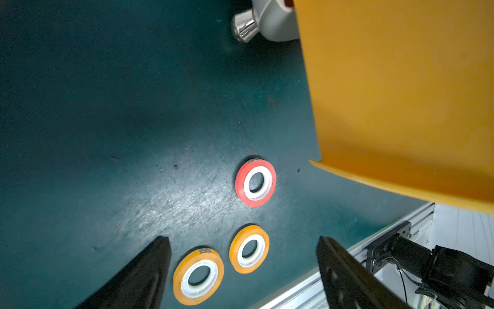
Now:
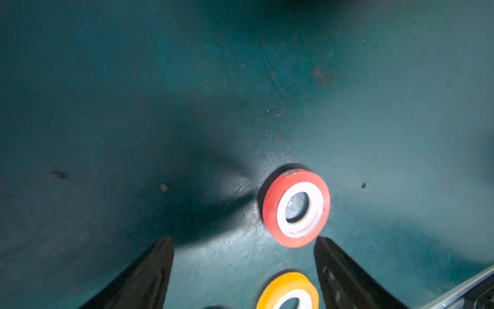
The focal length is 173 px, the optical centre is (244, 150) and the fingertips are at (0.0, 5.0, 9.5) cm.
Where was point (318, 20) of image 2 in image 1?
[270, 69]
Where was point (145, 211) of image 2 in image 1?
[164, 181]
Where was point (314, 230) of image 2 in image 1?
[266, 196]
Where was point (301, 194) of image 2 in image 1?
[258, 174]
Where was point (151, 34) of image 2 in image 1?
[173, 77]
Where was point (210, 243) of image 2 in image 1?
[202, 204]
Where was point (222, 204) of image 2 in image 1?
[210, 179]
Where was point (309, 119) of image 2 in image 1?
[264, 127]
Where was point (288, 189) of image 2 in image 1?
[250, 171]
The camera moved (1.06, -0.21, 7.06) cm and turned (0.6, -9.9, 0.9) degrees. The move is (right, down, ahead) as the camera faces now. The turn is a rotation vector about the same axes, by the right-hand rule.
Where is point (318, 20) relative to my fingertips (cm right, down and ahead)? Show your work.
Same point in image 1: (270, 69)
Lens distortion: small
Corrected for the turn = (270, 69) rotated by (-0.6, 9.9, -0.9) degrees = (300, 67)
Shift in y = 67 - 20 = 47 px
Pixels from centre = 67 - 150 = -83 px
Depth = (focal length * move down - pixels from centre * move ahead) / shift = (173 * (-0.21) - (-83) * 7.06) / 47 = (-36.33 - (-585.98)) / 47 = 549.65 / 47 = 11.7 cm
Right of the camera ≈ 5.0 cm
Down from the camera ≈ -8.2 cm
Offset = (right, down, depth) - fingertips = (5.0, -8.2, 11.7) - (0.0, 5.0, 9.5) = (5.0, -13.2, 2.2) cm
Between the fingers? no
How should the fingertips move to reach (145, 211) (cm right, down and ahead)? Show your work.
Same point in image 1: (164, 181)
Lens distortion: small
Corrected for the turn = (164, 181) rotated by (-0.6, 9.9, -0.9) degrees = (198, 182)
Shift in x = 198 - 145 = 53 px
Pixels from centre = 198 - 244 = -46 px
Depth = (focal length * move right - pixels from centre * move ahead) / shift = (173 * 1.06 - (-46) * 7.06) / 53 = (183.38 - (-324.76)) / 53 = 508.14 / 53 = 9.6 cm
Right of the camera ≈ -5.5 cm
Down from the camera ≈ 3.2 cm
Offset = (right, down, depth) - fingertips = (-5.5, 3.2, 9.6) - (0.0, 5.0, 9.5) = (-5.5, -1.8, 0.1) cm
Between the fingers? no
